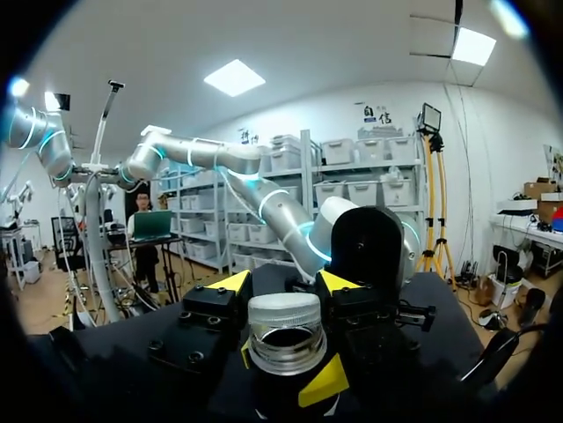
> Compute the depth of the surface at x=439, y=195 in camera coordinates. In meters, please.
1.551 m.
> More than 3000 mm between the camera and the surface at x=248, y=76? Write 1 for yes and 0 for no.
0
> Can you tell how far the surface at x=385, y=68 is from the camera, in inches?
60.6 in.
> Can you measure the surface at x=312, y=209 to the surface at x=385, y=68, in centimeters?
199.2 cm.
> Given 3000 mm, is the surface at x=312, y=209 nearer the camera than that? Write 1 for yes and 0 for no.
1
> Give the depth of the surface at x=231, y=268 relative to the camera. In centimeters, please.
228.7 cm.
